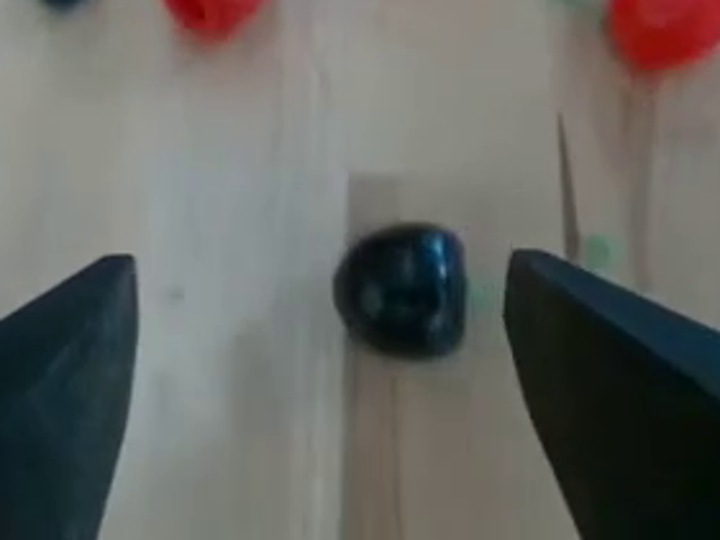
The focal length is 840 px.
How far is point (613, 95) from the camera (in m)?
0.175
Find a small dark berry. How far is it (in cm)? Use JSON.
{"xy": [400, 287], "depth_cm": 14.9}
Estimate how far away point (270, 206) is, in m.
0.173
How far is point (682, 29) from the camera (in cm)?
16.0
